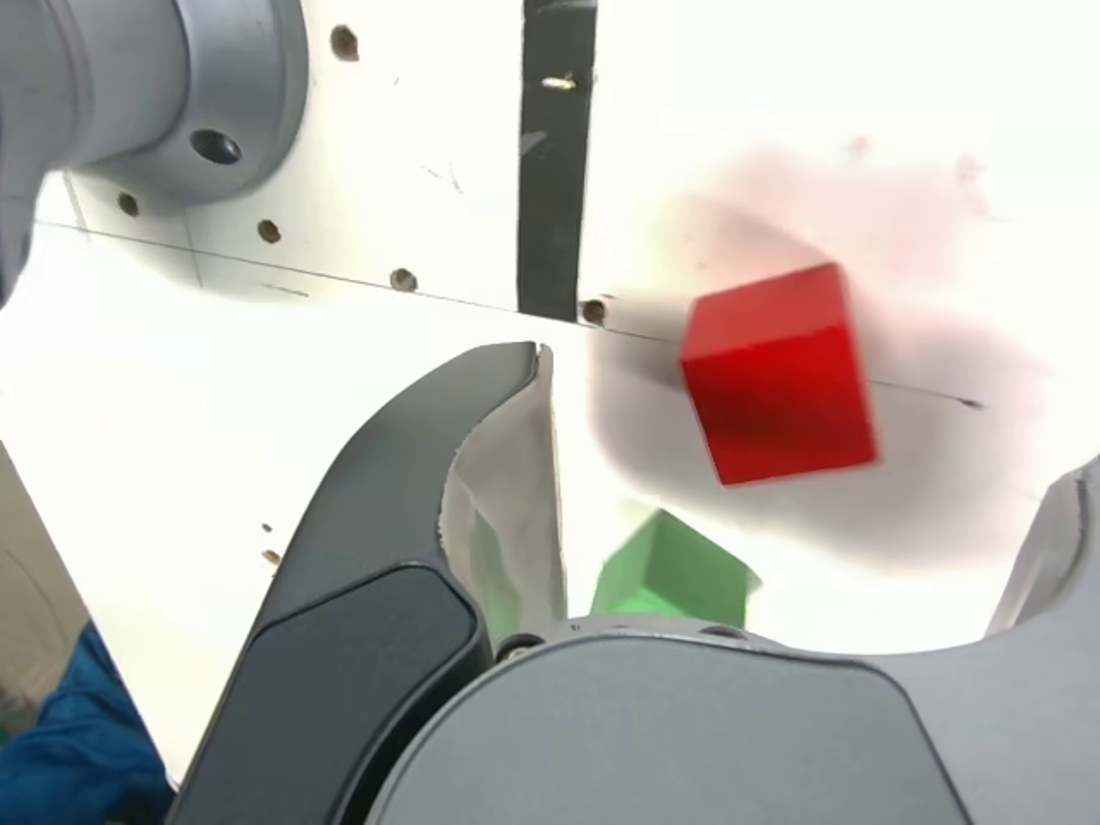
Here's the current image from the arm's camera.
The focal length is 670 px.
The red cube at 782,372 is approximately 4.0 cm in width.
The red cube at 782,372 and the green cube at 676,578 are 9.1 cm apart.
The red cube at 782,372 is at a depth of 15.9 cm.
